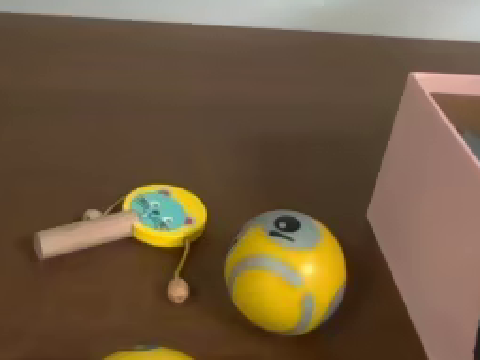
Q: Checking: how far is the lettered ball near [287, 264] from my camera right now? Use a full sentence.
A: Measured from the camera, the lettered ball near [287, 264] is 27.3 centimetres away.
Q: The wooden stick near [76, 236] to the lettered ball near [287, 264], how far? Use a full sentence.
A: The vector from the wooden stick near [76, 236] to the lettered ball near [287, 264] has a length of 11.8 centimetres.
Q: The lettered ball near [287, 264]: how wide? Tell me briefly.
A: In reality, the lettered ball near [287, 264] is 5.5 centimetres wide.
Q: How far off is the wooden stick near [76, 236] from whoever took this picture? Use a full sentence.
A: In camera coordinates, the wooden stick near [76, 236] has a depth of 32.8 centimetres.
